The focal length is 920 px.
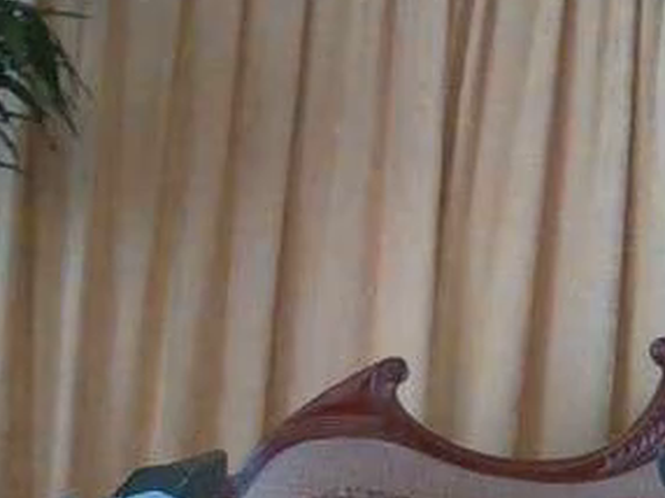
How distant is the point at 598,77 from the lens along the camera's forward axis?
236.5cm

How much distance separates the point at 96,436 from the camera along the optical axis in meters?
2.406

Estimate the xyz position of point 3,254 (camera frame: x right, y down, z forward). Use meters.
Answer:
(-0.846, 0.015, 2.434)

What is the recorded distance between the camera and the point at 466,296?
2383 mm

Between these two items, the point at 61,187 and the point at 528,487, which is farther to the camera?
the point at 61,187

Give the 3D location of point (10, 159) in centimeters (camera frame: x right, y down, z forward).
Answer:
(-81.7, -22.9, 240.0)

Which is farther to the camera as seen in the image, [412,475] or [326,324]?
[326,324]

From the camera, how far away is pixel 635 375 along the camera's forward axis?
228.5cm

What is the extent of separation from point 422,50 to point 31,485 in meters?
1.509

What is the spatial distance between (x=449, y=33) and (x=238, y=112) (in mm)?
593

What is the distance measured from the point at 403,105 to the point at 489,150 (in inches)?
9.99

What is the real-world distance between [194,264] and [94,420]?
1.556 ft

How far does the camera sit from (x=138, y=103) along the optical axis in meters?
2.448

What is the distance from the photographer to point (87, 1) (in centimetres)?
246.9

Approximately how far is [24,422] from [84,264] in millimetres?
435

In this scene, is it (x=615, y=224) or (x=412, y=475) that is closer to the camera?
(x=412, y=475)

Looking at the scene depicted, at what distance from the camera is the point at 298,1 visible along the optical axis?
2440 mm

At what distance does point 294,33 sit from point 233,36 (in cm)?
15.9

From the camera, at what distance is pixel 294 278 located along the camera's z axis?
241.1cm

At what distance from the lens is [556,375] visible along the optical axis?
2.341 m

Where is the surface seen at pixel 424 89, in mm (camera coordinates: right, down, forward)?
(242, -417, 2392)
